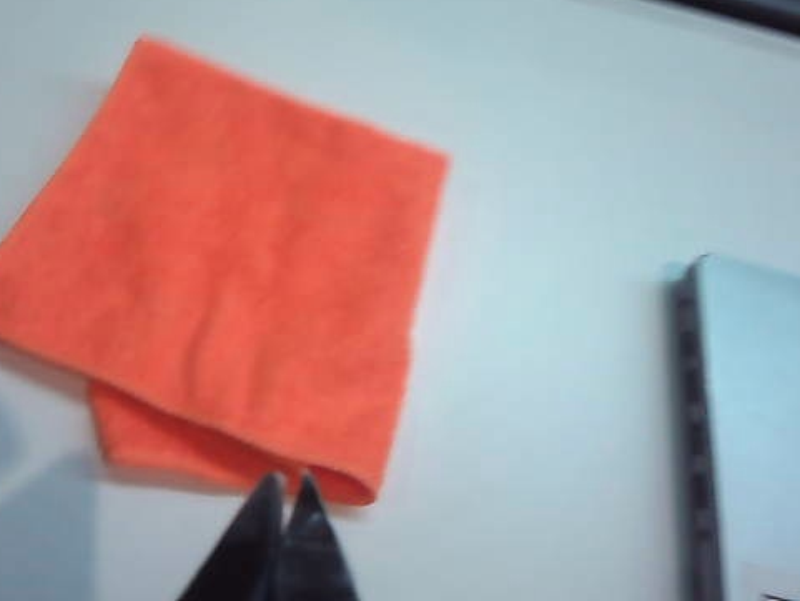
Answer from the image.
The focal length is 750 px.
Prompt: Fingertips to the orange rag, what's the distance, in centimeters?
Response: 20.6

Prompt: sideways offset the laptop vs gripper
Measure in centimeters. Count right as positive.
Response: 17.6

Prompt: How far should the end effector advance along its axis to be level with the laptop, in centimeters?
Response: 16.0

